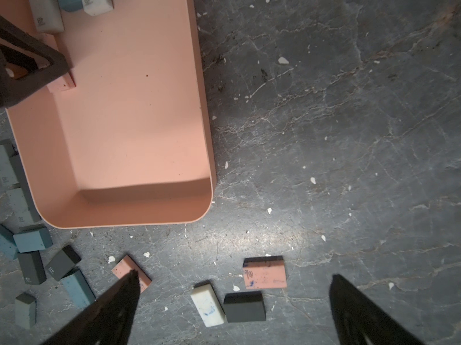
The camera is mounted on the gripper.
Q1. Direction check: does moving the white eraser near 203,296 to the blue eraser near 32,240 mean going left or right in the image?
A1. left

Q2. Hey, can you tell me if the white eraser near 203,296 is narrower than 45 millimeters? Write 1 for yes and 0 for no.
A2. 1

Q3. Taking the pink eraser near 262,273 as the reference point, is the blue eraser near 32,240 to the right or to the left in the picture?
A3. left

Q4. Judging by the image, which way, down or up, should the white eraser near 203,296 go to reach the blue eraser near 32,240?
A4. up

